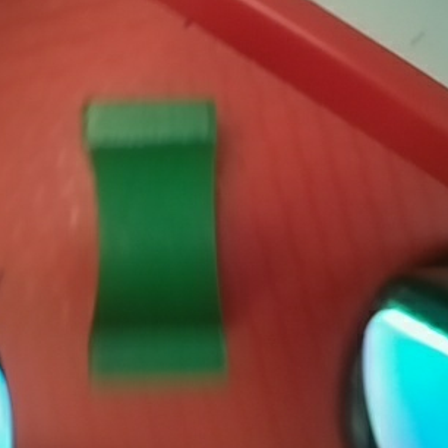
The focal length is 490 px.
### The green block: how wide?
roughly 3.1 cm

### How long is it, the green block?
7.3 cm end to end.

### What is the distance between the camera and the green block?
The green block sits about 12.7 cm away.

